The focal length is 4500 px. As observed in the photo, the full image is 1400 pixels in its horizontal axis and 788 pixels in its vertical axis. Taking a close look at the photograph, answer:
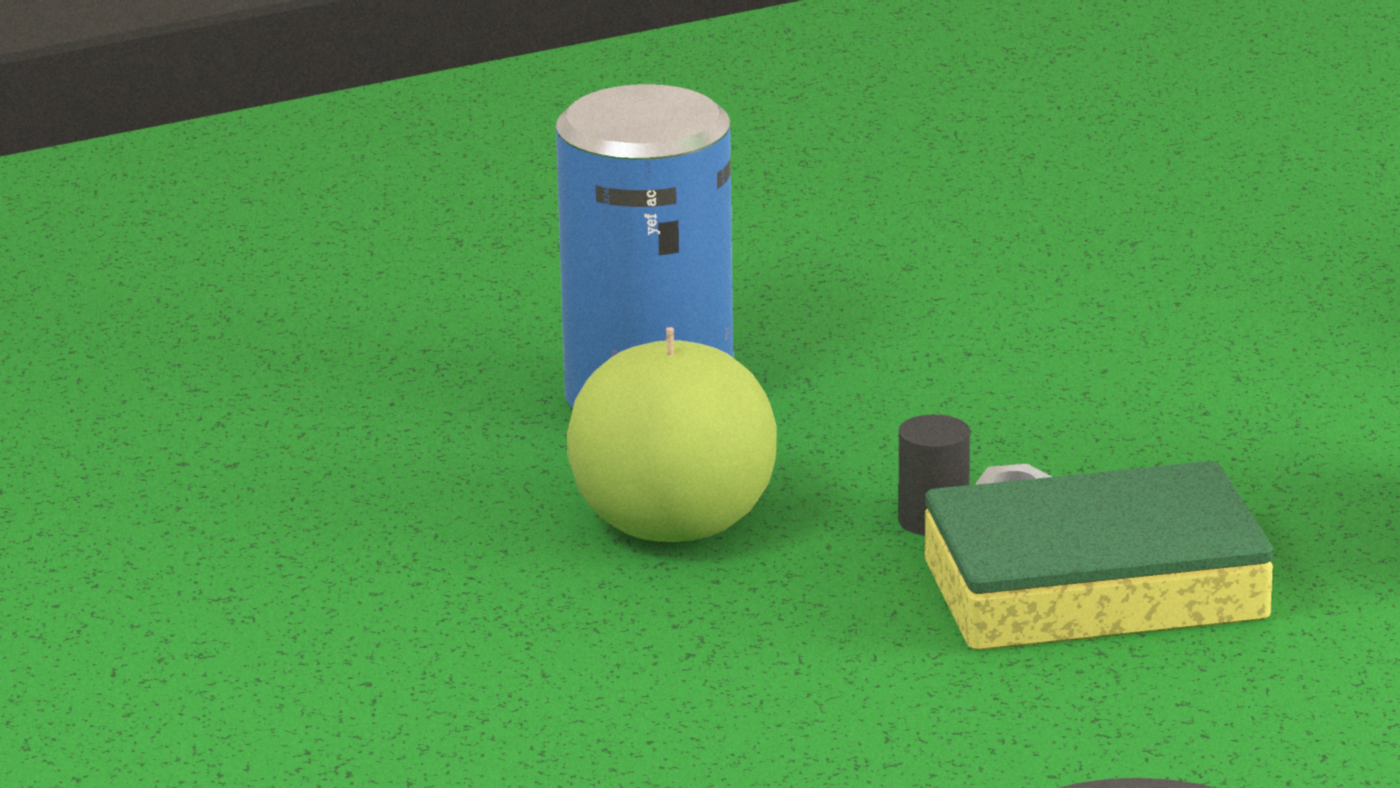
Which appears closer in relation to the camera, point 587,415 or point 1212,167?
point 587,415

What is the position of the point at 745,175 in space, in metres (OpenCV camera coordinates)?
(0.020, -0.095, 1.960)

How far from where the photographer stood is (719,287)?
1721 mm

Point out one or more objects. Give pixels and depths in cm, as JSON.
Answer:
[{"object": "sponge", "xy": [1097, 555], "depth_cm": 158.1}, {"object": "cylinder", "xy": [929, 463], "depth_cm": 164.5}]

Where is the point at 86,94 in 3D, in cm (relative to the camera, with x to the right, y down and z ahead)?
(-34.4, -16.8, 252.7)

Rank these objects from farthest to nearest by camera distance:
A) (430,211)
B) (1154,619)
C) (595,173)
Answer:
(430,211) → (595,173) → (1154,619)

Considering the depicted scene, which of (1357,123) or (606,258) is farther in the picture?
(1357,123)

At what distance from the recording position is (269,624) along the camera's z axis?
1.606m

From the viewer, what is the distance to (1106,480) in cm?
163.3

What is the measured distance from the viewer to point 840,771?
1.509 meters

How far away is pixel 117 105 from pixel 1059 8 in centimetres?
64.3

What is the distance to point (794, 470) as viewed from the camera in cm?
170.7

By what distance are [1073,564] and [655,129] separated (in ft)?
0.811

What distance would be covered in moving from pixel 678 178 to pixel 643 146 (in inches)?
0.72

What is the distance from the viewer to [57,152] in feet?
6.545

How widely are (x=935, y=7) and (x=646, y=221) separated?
1.569 ft

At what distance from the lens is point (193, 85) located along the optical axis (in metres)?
2.555

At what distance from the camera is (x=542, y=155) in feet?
6.508
